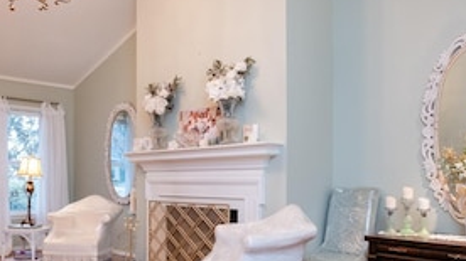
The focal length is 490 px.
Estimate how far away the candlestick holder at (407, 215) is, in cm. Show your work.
Edge pixels: (407, 198), (406, 234)
Actual size ≈ 29.9 cm
Size in pixels = √((407 - 406)² + (234 - 198)²) = 36 px
Distance from the camera = focal length × actual size / size in pixels = 490 × 29.9 / 36 = 407.0 cm
